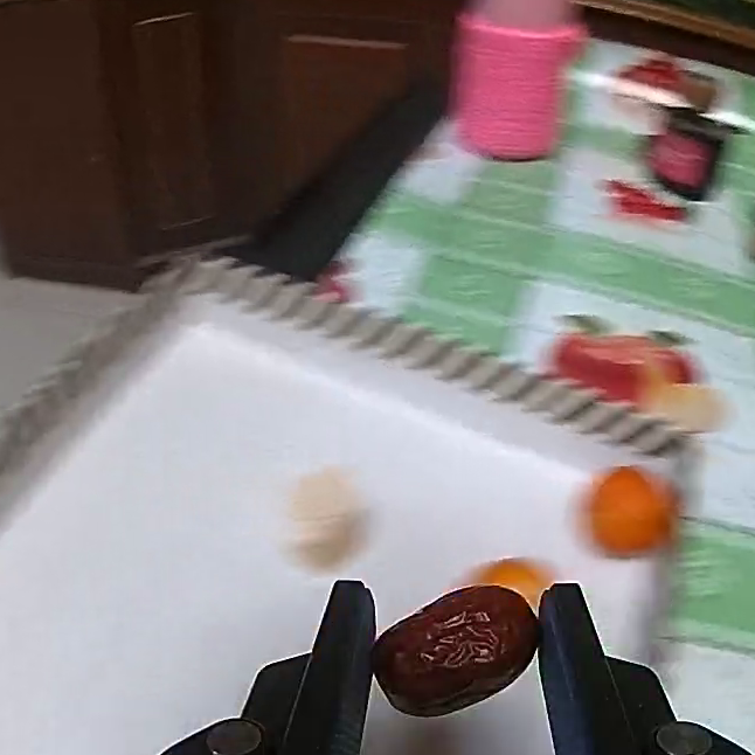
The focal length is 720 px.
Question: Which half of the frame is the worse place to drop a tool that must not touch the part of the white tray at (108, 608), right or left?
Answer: Left

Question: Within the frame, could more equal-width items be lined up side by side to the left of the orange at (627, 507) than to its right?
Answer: Yes

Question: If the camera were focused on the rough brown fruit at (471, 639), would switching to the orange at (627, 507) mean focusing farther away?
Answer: Yes

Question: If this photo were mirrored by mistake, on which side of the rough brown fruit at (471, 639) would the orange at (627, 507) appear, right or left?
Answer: Left

